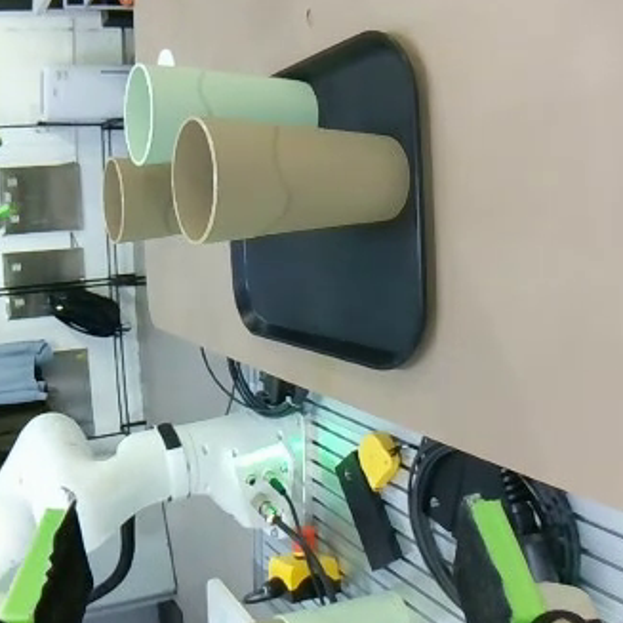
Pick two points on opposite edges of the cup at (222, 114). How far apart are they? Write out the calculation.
Actual size ~ 17.3 cm
Edges: (124, 114), (317, 114)
Apparent size = 317 - 124 = 193 px
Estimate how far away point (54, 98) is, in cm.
395.8
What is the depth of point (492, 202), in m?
0.422
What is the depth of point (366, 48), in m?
0.507
